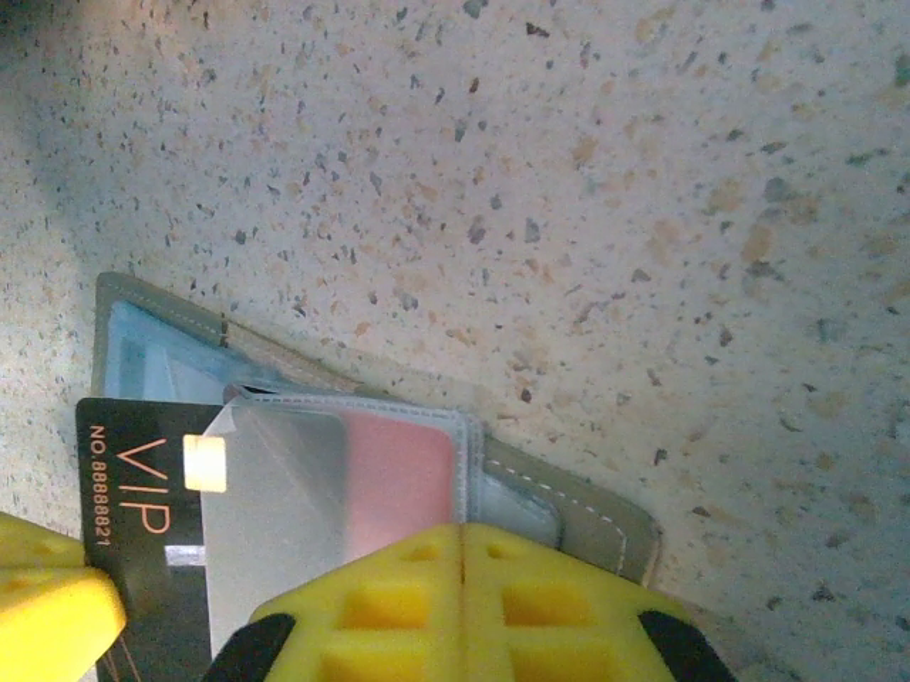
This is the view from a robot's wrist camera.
Which direction would be a mistaken instruction for sliding from the dark VIP card located at column 135, row 492 over to the red card located at column 405, row 476 in this image, right or left?

left

If this photo were flipped top to bottom, which half would the dark VIP card located at column 135, row 492 appear in, right or left?

left

